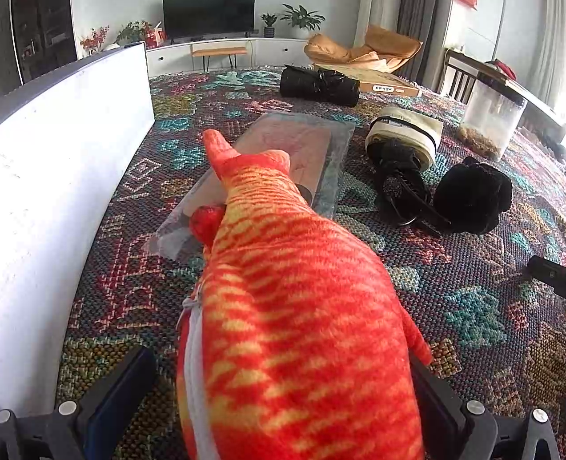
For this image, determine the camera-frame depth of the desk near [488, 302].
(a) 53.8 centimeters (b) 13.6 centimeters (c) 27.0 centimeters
(b) 13.6 centimeters
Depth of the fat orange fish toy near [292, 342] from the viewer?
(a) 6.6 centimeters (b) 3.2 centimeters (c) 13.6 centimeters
(a) 6.6 centimeters
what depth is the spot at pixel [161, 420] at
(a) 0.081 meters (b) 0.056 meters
(a) 0.081 meters
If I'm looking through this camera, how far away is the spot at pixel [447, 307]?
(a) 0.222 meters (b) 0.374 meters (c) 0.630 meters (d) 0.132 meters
(d) 0.132 meters
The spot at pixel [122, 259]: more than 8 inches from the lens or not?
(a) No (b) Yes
(a) No
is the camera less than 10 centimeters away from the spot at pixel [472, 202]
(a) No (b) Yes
(a) No
